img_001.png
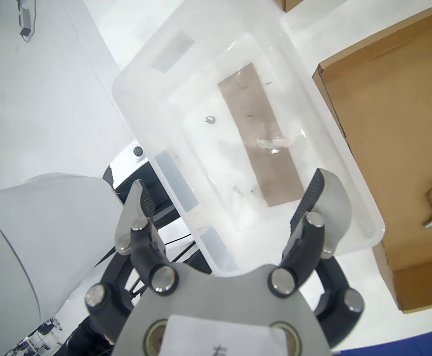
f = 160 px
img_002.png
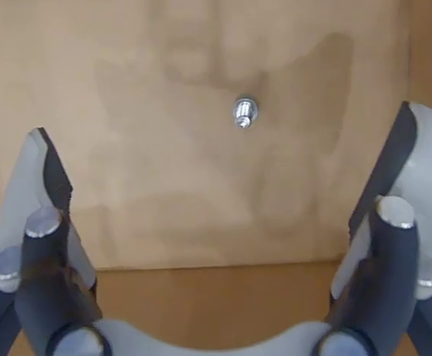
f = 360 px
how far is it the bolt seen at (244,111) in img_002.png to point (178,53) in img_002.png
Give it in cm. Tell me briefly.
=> 4.2 centimetres or so.
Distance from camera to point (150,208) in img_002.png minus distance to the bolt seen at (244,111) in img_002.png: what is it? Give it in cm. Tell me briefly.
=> Close to 4.1 centimetres.
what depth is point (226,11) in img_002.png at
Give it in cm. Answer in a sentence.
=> Point (226,11) in img_002.png sits about 14.8 centimetres away.
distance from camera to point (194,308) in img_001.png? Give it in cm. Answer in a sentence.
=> Point (194,308) in img_001.png sits about 5.0 centimetres away.
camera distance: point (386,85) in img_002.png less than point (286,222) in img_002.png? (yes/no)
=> yes
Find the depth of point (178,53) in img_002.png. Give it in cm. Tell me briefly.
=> Depth: 16.0 centimetres.
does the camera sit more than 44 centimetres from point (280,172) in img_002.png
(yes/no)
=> no
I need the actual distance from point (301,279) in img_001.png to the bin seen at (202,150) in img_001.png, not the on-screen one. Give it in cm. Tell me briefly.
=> 24.2 centimetres or so.
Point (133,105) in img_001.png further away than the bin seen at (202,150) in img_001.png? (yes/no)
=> no
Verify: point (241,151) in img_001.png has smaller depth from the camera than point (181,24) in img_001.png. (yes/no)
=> no
